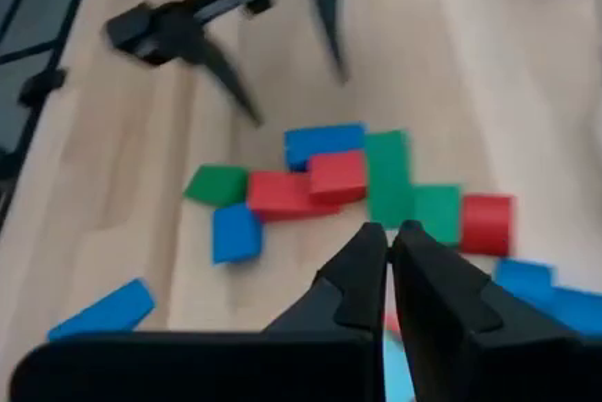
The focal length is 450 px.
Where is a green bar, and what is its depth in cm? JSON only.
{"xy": [390, 191], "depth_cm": 29.9}
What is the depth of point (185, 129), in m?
0.397
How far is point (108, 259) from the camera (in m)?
0.348
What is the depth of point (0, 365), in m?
0.326
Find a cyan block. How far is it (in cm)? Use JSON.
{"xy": [116, 315], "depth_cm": 30.9}
